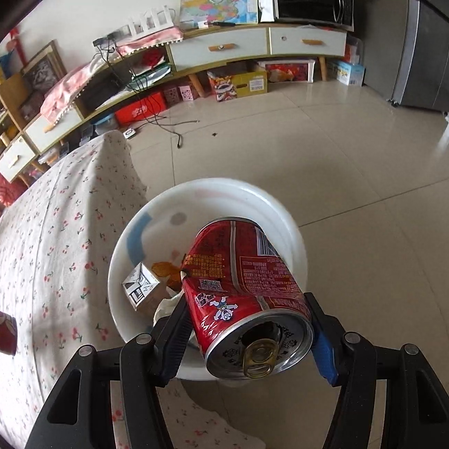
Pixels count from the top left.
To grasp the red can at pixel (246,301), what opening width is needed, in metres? about 0.051m
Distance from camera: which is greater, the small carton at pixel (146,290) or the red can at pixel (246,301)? the small carton
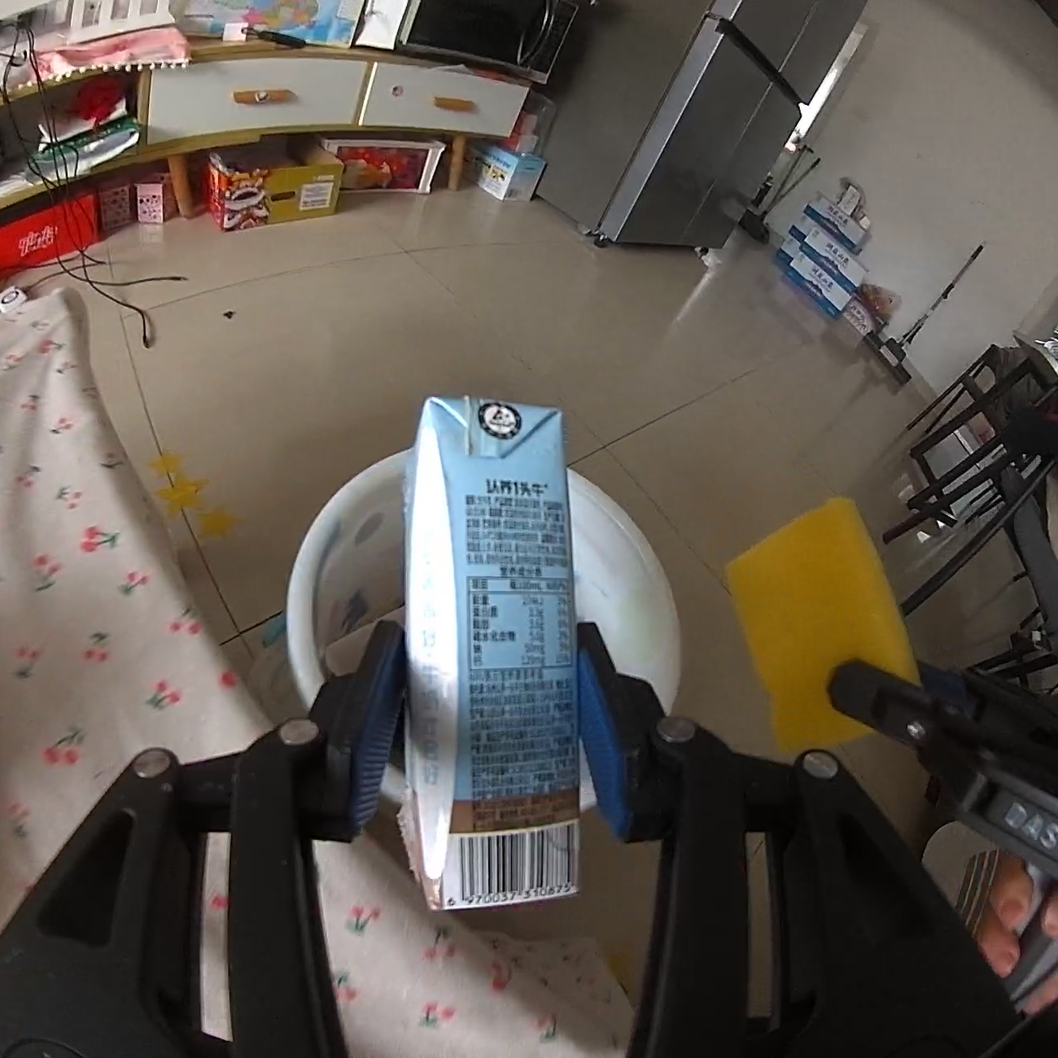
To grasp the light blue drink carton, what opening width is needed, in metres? about 0.035m
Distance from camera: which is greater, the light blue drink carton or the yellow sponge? the yellow sponge
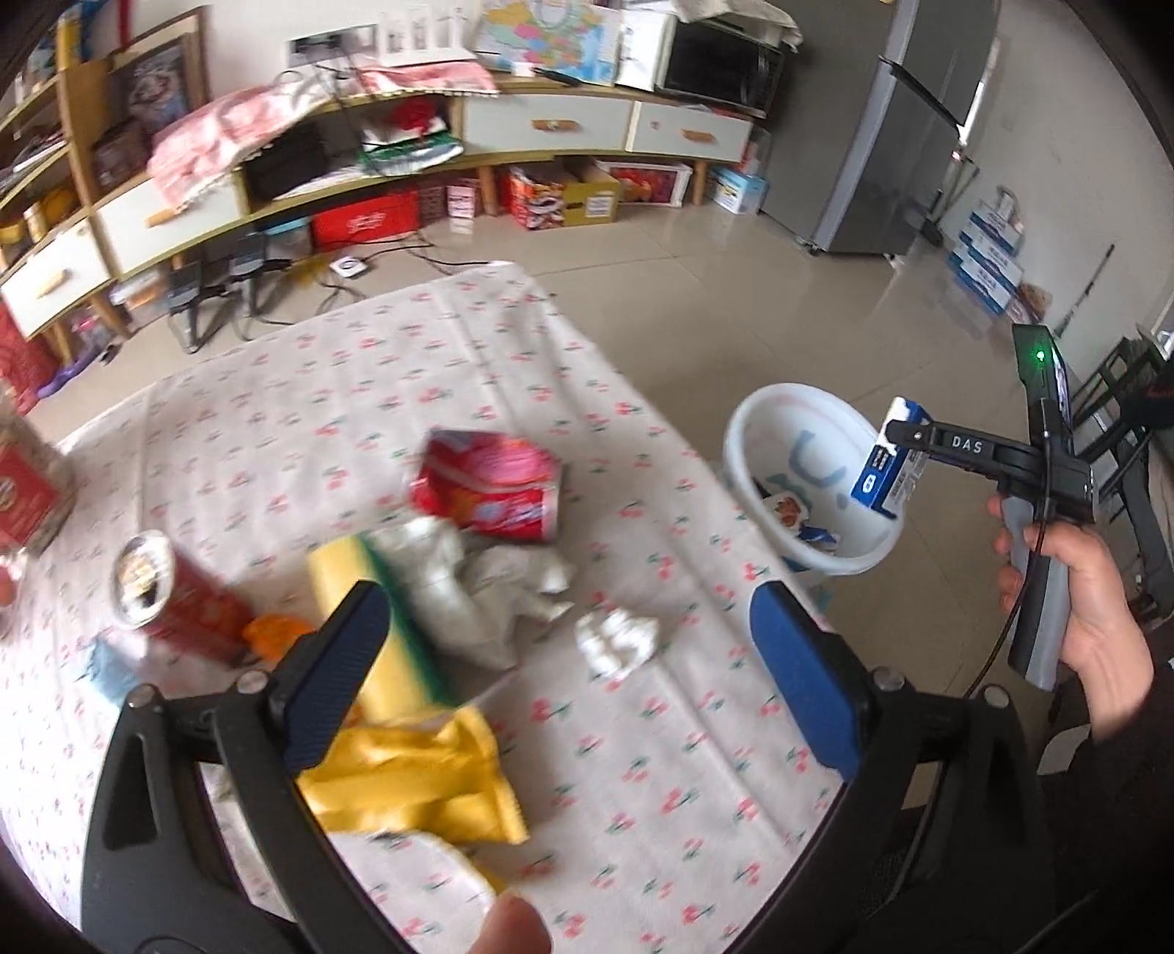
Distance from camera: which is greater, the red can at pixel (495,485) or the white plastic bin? the white plastic bin
